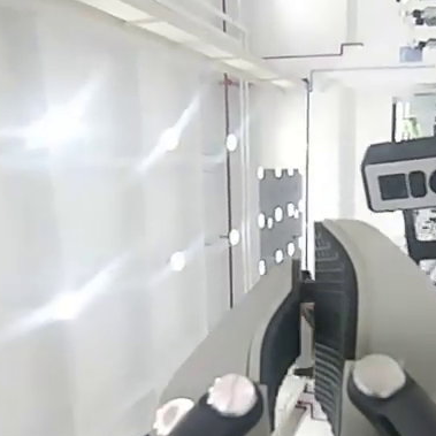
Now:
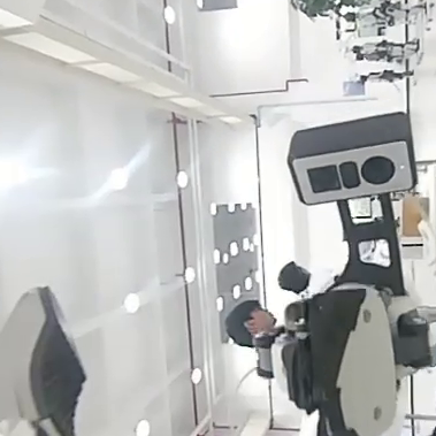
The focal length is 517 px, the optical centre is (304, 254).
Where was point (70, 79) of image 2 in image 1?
[127, 38]
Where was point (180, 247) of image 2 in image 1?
[226, 209]
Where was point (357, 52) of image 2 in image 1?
[417, 16]
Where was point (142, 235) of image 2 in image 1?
[189, 196]
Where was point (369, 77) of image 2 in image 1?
[428, 43]
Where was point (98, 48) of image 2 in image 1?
[155, 7]
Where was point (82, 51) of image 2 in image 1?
[140, 9]
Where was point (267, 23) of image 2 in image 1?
out of view
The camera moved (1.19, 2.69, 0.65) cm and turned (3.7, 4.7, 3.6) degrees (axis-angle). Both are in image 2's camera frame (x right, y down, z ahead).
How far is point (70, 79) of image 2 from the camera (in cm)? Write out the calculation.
In image 1: (127, 38)
Lens distortion: small
Without the rotation = (127, 38) rotated by (-3.7, -4.7, -3.6) degrees = (71, 83)
Shift in y = 83 - 79 = 4 px, too small to triangulate
Depth by eye ≈ 611.8 cm
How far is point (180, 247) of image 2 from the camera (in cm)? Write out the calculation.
In image 1: (226, 209)
Lens distortion: small
Without the rotation = (226, 209) rotated by (-3.7, -4.7, -3.6) degrees = (181, 248)
Shift in x = 181 - 180 = 1 px, too small to triangulate
Depth by eye ≈ 772.2 cm
